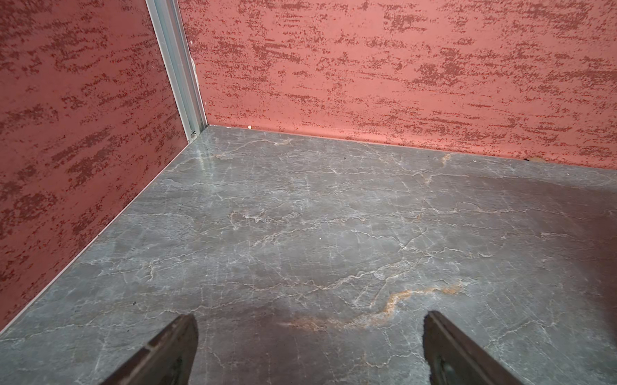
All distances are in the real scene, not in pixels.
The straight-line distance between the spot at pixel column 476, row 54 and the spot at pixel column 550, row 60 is 10.4 cm.
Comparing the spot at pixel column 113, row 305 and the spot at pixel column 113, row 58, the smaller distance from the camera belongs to the spot at pixel column 113, row 305.
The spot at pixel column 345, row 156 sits 38.0 cm from the camera.
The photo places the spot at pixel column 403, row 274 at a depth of 23.2 cm.
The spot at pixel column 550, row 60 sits 34.0 cm from the camera.
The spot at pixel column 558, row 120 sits 38.7 cm from the camera.
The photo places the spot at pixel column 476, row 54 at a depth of 34.8 cm.
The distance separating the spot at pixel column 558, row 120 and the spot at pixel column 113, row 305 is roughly 64.5 cm.
